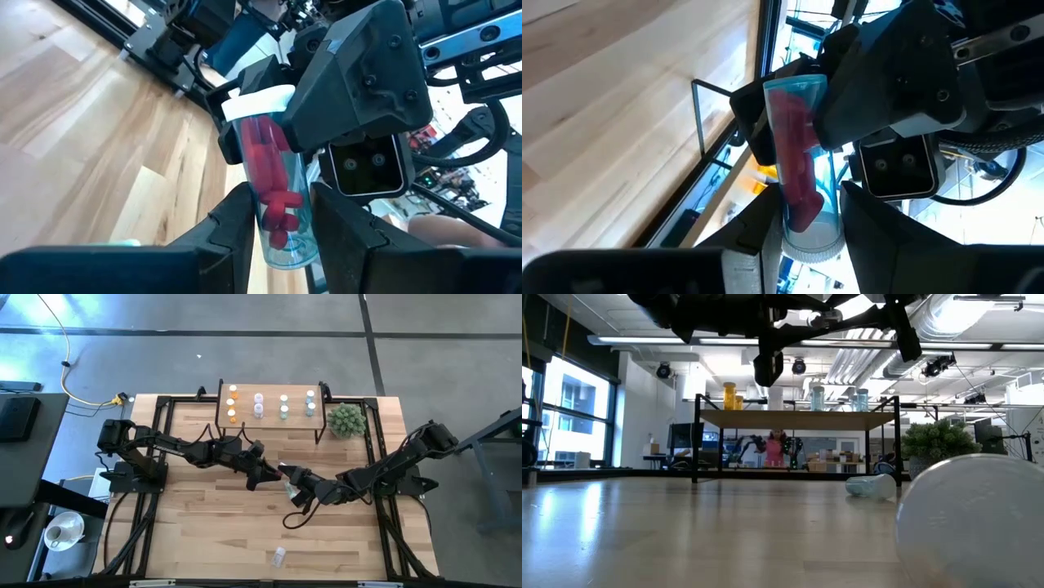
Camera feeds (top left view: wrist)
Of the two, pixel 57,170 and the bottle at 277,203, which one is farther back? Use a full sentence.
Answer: As for pixel 57,170 and the bottle at 277,203, the farther away is pixel 57,170.
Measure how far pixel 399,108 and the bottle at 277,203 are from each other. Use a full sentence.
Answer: distance from pixel 399,108 to the bottle at 277,203 is roughly 7.5 cm
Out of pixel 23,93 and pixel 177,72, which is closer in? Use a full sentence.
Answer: Of the two, pixel 23,93 and pixel 177,72, the one nearest the camera is pixel 23,93.
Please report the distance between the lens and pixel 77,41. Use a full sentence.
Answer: From where the picture was taken, pixel 77,41 is about 38.3 cm away.
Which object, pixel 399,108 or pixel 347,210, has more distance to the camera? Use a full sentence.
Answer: Between pixel 347,210 and pixel 399,108, the one that lies farther from the camera is pixel 399,108.
